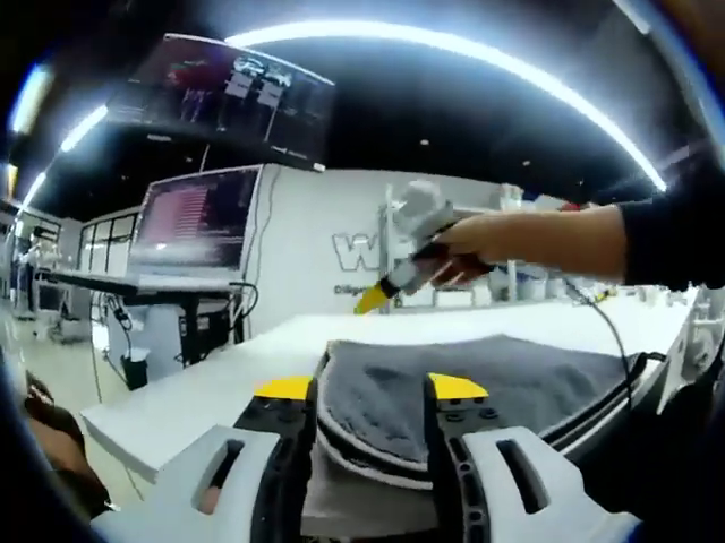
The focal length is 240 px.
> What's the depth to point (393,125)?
241.4 cm.
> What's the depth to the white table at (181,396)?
16.1 cm.
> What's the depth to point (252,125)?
44.2 cm.
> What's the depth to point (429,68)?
161.0 cm.
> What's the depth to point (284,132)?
50.1 cm.
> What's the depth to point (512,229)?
24.9 cm.
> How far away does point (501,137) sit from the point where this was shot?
240.5 cm.
